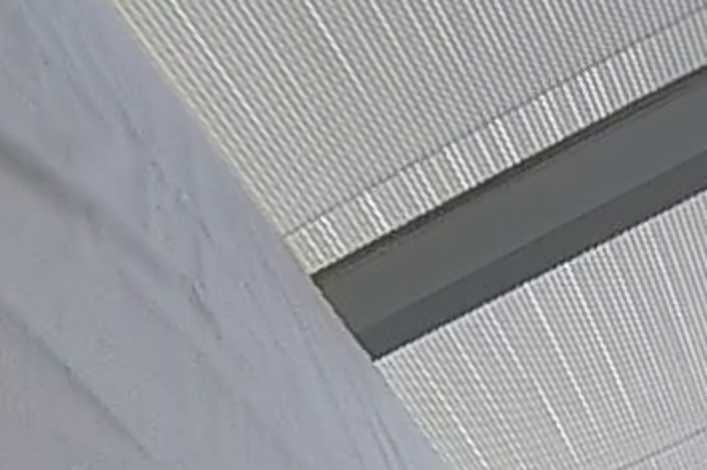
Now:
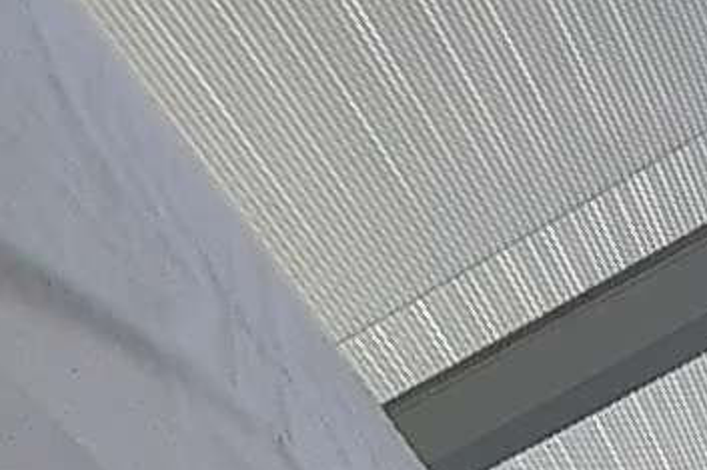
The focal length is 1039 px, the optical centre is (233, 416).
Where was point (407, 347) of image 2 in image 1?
[346, 228]
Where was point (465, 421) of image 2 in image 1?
[395, 290]
